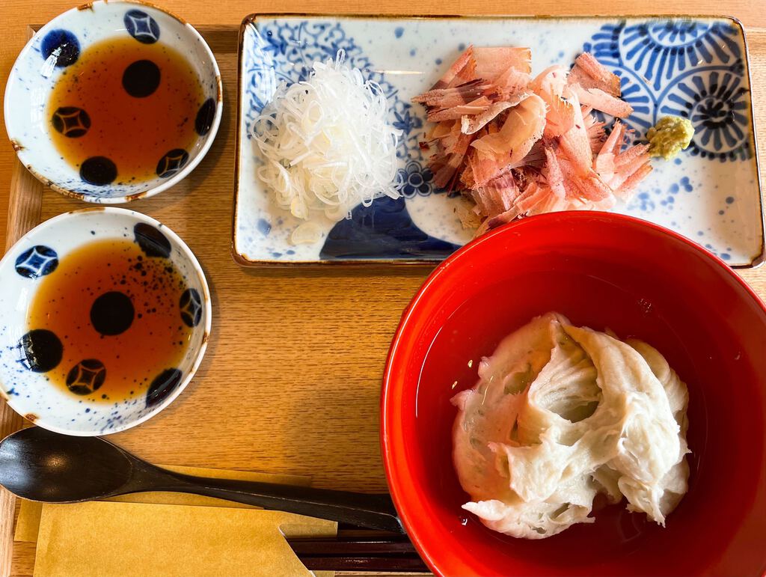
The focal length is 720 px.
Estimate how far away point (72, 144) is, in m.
0.321
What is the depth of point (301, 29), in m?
0.320
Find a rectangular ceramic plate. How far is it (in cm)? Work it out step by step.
Pixel: (432, 45)
Opposite edges: (241, 129), (750, 122)
Apparent size = √((750 - 241)² + (129 - 122)²) = 509 px
Real size ≈ 22.4 cm
Distance = focal length × real size / apparent size = 720 × 22.4 / 509 = 31.7 cm
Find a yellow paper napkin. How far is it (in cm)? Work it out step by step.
Pixel: (34, 509)
Opposite edges: (16, 522), (310, 479)
Apparent size = √((310 - 16)² + (522 - 479)²) = 297 px
Real size ≈ 12.2 cm
Distance = focal length × real size / apparent size = 720 × 12.2 / 297 = 29.6 cm
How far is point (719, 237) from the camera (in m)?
0.304
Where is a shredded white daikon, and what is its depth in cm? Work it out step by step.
Pixel: (328, 143)
Opposite edges: (305, 242), (342, 50)
Apparent size = √((342 - 305)² + (242 - 50)²) = 196 px
Real size ≈ 8.5 cm
Distance = focal length × real size / apparent size = 720 × 8.5 / 196 = 31.2 cm
